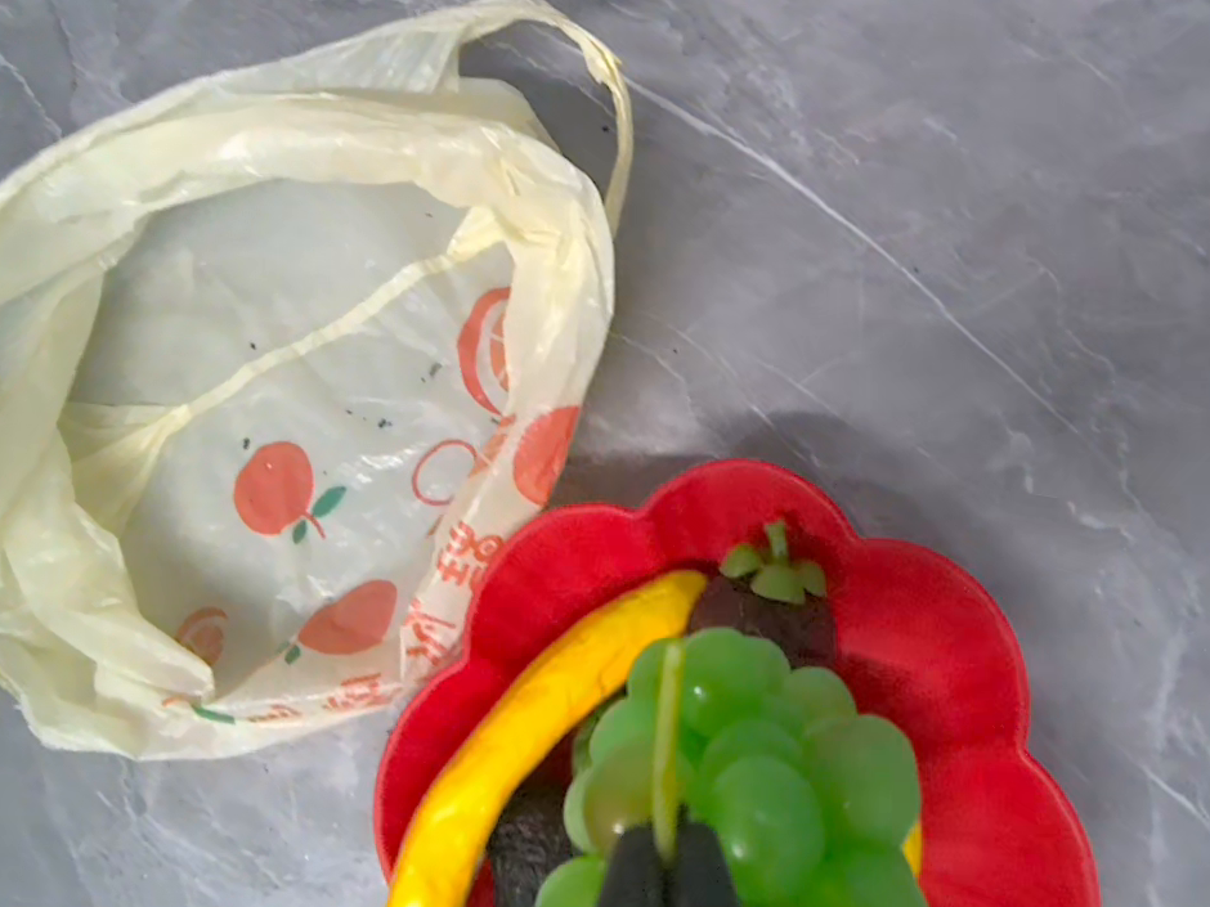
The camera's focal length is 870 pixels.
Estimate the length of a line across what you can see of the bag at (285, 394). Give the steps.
True size ≈ 25.7 cm
Endpoints: (195, 81), (375, 708)
Apparent size = √((375 − 195)² + (708 − 81)²) = 652 px
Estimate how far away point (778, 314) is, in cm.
41.6
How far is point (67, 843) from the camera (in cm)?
39.7
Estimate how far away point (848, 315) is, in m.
0.410
